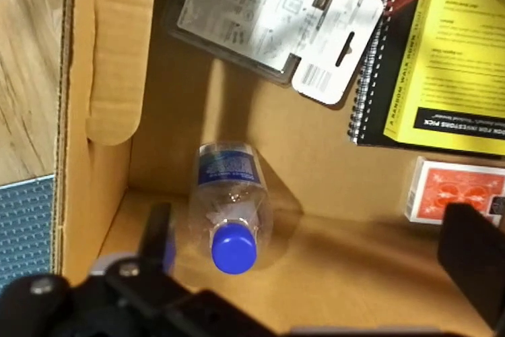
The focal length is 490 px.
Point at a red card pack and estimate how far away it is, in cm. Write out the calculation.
Position in the image: (464, 191)
Edge pixels: (410, 190), (504, 200)
Size in the image = sqrt((504 - 410)^2 + (200 - 190)^2) = 95 px
Actual size ≈ 9.4 cm
Depth = focal length * actual size / size in the image = 490 * 9.4 / 95 = 48.5 cm
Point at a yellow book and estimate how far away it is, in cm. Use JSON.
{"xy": [497, 67], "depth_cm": 43.0}
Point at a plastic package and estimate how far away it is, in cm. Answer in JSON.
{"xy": [249, 5], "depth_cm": 42.7}
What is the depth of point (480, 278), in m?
0.138
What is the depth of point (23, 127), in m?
1.392
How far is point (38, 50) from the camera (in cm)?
131.7
